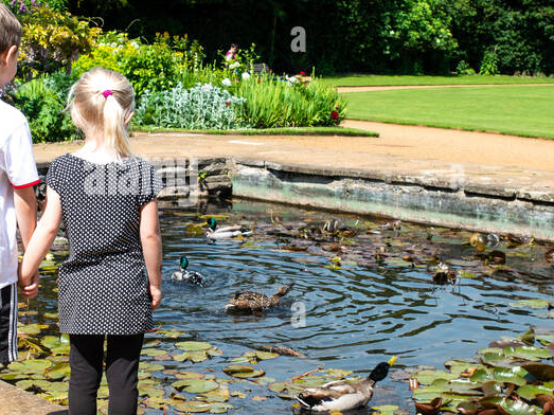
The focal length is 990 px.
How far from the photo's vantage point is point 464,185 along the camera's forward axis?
9179 mm

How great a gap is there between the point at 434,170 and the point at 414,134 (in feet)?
16.8

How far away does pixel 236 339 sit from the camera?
554cm

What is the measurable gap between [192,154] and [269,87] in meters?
4.31

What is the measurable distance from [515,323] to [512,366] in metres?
1.11

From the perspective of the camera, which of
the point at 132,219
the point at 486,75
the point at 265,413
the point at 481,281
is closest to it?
the point at 132,219

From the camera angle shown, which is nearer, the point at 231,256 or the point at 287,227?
the point at 231,256

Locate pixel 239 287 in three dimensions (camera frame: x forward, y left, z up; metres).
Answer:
(6.78, 0.26, -0.55)

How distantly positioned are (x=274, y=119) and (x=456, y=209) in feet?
20.0

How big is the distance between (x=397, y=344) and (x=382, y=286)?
4.49 ft

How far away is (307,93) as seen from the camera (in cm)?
1557

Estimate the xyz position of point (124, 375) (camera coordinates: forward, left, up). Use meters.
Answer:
(3.17, 0.49, -0.55)

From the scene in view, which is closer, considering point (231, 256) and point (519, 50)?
point (231, 256)

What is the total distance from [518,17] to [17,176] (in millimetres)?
37872

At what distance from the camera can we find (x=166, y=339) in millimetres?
5474

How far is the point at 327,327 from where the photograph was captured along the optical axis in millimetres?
5880

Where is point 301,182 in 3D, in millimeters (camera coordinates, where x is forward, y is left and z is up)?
(10515, -243, 259)

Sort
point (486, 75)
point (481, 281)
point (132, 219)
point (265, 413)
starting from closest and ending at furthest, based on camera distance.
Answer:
point (132, 219)
point (265, 413)
point (481, 281)
point (486, 75)

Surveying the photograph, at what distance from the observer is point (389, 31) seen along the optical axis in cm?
3652

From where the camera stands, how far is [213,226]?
342 inches

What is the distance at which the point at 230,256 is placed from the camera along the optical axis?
781cm

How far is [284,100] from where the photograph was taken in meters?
15.2

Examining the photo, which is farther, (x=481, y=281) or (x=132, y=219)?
(x=481, y=281)
